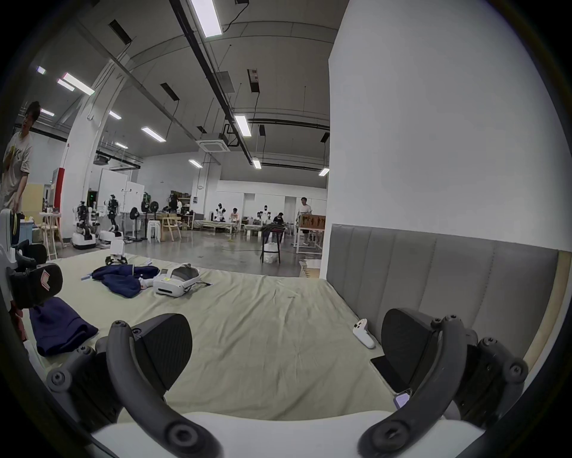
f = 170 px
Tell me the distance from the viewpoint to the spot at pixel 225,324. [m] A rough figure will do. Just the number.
0.51
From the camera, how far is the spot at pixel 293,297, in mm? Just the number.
797
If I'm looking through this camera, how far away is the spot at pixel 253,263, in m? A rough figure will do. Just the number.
3.21
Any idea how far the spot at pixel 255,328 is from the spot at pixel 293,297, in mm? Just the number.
315
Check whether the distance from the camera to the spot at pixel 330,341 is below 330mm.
No.
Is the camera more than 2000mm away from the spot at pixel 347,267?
No.
